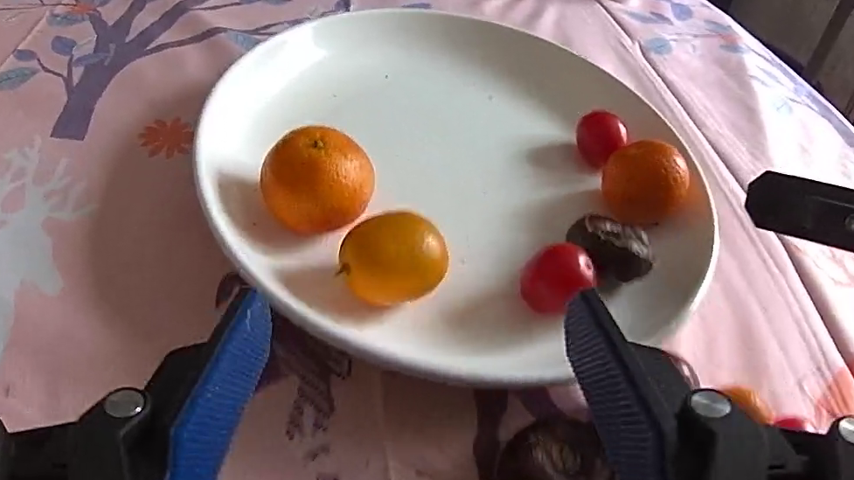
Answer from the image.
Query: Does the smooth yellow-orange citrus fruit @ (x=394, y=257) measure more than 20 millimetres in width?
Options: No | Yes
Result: Yes
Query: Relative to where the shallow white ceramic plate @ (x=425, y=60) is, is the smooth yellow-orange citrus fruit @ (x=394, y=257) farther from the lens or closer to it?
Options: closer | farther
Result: closer
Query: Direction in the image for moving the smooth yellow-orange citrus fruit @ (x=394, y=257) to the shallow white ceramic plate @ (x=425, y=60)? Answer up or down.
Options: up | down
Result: up
